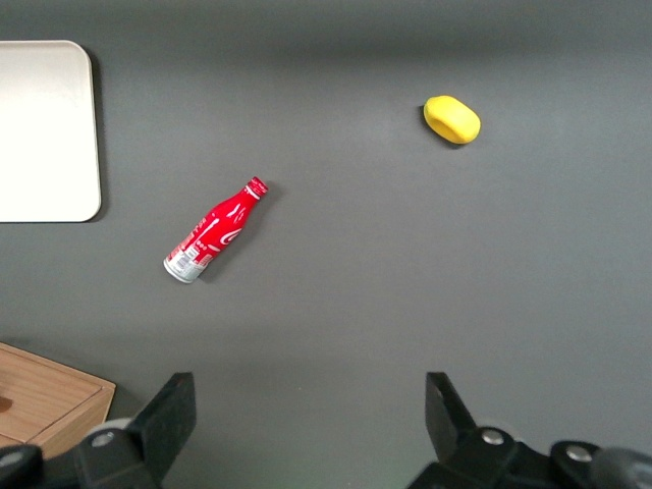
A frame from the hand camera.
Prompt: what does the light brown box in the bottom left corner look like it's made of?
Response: wood

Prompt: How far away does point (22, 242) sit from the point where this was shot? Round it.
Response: 24 inches.

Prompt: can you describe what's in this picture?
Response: a gray surface seen from above holds a red and white bottle lying on its side, a yellow lemon-like object, part of a pale tray and the corner of a light brown box, with black gripper parts along the bottom edge.

